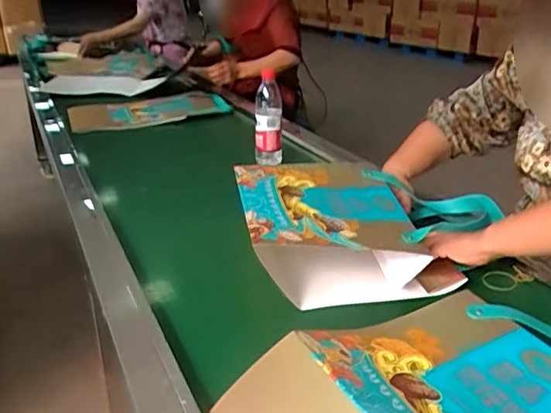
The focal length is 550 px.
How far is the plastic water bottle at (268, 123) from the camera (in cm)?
146.3
